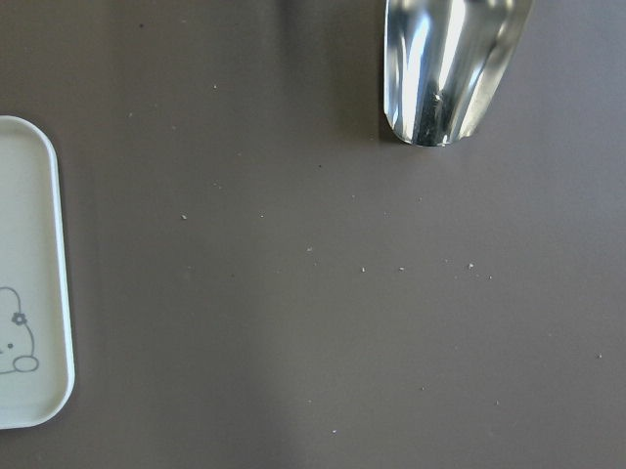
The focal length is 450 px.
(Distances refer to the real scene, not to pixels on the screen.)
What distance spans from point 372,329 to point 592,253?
0.18 meters

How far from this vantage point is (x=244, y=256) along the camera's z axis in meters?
0.34

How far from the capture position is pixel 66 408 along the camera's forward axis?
1.089 ft

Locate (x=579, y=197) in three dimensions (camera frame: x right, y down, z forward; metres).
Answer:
(0.201, -0.027, 0.343)

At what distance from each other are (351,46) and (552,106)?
15.8 cm

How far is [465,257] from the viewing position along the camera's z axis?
340 mm

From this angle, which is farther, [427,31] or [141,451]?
[141,451]

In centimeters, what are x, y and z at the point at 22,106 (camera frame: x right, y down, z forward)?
(-21.3, -9.3, 33.0)

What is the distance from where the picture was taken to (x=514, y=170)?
1.119 ft

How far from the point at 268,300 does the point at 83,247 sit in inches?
5.54

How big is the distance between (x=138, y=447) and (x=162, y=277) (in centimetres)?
12.7

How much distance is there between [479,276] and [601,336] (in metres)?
0.10

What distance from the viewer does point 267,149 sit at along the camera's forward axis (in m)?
0.34

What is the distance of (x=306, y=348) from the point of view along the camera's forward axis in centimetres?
33.7

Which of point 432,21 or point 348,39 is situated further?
point 348,39

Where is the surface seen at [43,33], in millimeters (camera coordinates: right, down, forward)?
(-199, -146, 330)

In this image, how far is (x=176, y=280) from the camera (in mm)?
334

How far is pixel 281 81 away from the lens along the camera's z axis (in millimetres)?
335

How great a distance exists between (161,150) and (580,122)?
1.033ft

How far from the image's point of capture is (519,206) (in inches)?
13.44
